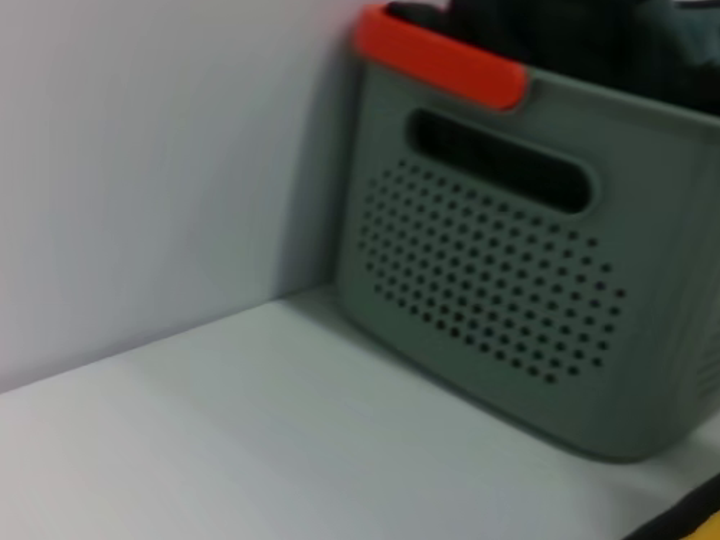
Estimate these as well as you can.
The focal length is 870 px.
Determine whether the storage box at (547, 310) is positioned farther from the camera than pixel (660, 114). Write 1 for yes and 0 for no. 1
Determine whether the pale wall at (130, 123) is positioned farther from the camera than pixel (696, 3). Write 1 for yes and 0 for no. 0
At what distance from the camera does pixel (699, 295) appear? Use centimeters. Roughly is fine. 43 cm
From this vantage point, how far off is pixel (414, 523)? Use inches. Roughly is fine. 16 in
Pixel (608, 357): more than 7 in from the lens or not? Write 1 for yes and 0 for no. 1
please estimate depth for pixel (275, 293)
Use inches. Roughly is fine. 23 in
